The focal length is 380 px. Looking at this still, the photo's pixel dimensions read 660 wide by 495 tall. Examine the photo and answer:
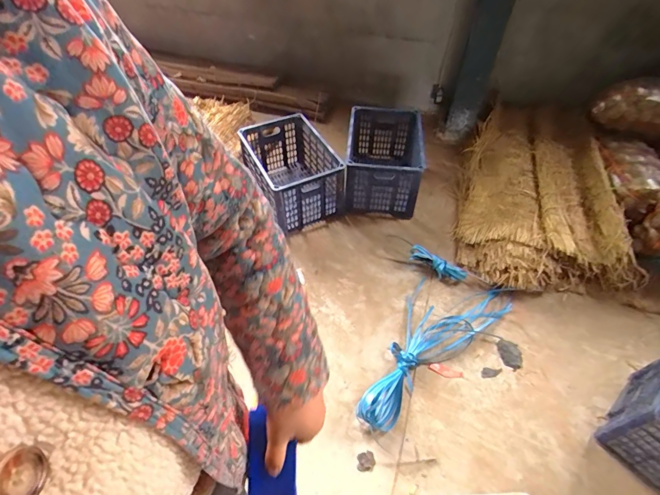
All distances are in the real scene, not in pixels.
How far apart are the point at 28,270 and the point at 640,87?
2.589 m

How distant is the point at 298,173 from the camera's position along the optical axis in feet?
6.825

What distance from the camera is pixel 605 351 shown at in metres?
1.472

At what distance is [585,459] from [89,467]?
1520 mm

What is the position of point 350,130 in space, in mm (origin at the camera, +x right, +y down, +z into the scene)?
(98, -547, 1781)

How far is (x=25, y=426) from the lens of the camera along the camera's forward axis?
14.3 centimetres

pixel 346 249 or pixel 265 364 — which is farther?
pixel 346 249

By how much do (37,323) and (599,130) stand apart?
246.0 centimetres

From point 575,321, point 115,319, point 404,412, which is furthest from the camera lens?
point 575,321

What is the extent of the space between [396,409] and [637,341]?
1011 millimetres

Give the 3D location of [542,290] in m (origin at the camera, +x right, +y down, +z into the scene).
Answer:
(0.905, 0.184, 1.612)

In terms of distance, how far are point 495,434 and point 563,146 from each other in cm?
152.6

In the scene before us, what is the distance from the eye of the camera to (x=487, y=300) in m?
1.628

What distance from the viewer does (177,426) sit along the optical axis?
0.669 ft

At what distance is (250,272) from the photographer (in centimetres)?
40.0

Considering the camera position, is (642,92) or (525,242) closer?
(525,242)

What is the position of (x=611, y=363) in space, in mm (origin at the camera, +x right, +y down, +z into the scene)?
(1075, 443, 1447)

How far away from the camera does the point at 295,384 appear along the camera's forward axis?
42.9cm

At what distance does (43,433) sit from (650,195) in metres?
2.316

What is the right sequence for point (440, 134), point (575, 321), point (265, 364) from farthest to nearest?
point (440, 134)
point (575, 321)
point (265, 364)

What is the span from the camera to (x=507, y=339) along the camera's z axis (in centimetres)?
151.4

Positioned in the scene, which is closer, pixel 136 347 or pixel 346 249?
pixel 136 347

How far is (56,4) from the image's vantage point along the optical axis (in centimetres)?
15.5
